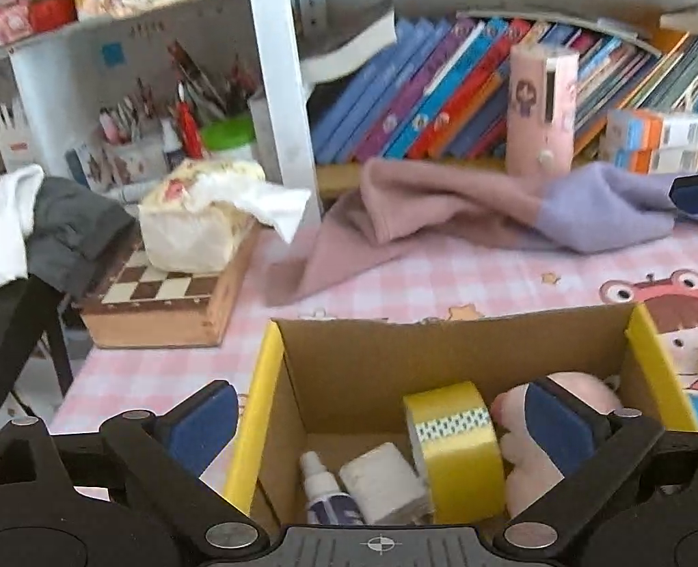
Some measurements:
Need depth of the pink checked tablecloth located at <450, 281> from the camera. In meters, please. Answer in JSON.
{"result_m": 0.524}
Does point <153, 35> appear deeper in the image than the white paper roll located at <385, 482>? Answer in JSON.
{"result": true}
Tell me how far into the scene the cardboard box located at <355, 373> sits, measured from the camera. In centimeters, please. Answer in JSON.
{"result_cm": 33.7}
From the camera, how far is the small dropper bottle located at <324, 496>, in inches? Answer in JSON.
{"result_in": 12.2}
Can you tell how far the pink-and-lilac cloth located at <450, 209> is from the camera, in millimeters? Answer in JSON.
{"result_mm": 537}
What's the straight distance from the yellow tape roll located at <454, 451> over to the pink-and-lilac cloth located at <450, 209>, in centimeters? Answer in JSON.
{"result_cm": 32.2}
